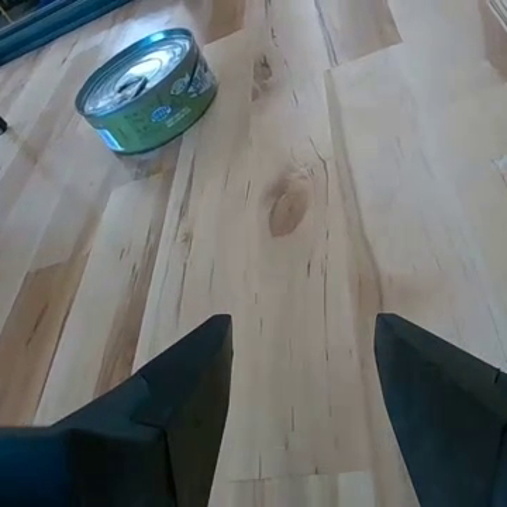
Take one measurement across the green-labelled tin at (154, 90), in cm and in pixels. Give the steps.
Actual size ≈ 7.7 cm
Edge pixels: (98, 130), (202, 56)
Apparent size = √((202 - 98)² + (130 - 56)²) = 128 px
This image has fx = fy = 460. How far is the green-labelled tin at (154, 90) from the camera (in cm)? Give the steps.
Depth = focal length · actual size / apparent size = 460 · 7.7 / 128 = 27.7 cm
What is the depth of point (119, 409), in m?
0.06
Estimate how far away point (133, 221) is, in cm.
23.9
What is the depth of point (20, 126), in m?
0.41
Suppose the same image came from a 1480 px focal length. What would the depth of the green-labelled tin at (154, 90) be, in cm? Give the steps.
Depth = focal length · actual size / apparent size = 1480 · 7.7 / 128 = 89.0 cm
